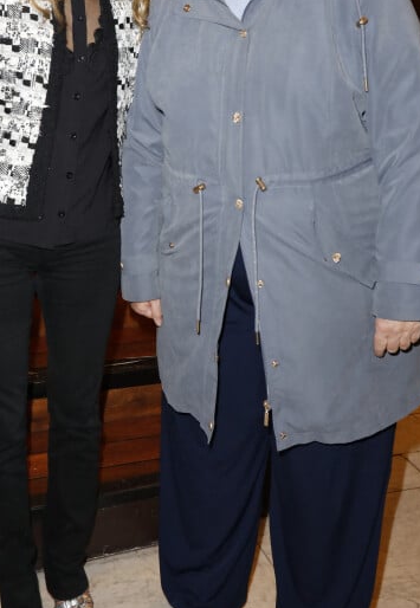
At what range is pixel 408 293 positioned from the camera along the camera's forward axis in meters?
1.64

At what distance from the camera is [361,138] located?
165 centimetres

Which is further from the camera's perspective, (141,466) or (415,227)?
(141,466)

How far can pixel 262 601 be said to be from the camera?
94.8 inches

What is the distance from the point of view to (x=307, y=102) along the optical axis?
1614 mm

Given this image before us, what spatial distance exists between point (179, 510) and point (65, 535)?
282 millimetres

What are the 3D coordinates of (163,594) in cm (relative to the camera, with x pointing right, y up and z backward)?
(-12, -75, -241)

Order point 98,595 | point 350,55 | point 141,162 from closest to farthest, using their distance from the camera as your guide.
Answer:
1. point 350,55
2. point 141,162
3. point 98,595

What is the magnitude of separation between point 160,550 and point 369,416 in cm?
72

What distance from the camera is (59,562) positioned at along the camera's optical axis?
220 cm

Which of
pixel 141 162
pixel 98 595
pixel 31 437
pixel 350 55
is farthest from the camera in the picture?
pixel 31 437

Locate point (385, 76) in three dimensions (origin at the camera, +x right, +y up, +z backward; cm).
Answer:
(31, 40, -157)

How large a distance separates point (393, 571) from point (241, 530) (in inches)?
26.7

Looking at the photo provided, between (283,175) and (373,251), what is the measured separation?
0.23 m

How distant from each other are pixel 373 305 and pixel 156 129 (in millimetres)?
577

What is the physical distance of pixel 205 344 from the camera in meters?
1.84

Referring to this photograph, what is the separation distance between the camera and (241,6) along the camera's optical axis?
67.3 inches

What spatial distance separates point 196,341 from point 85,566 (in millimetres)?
997

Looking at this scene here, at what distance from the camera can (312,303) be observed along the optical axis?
1.70 meters

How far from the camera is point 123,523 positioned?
258 cm

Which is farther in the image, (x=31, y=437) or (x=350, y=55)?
(x=31, y=437)

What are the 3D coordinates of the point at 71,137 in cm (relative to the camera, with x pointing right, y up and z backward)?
(-29, 34, -183)

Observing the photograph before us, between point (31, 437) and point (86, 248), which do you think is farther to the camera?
point (31, 437)
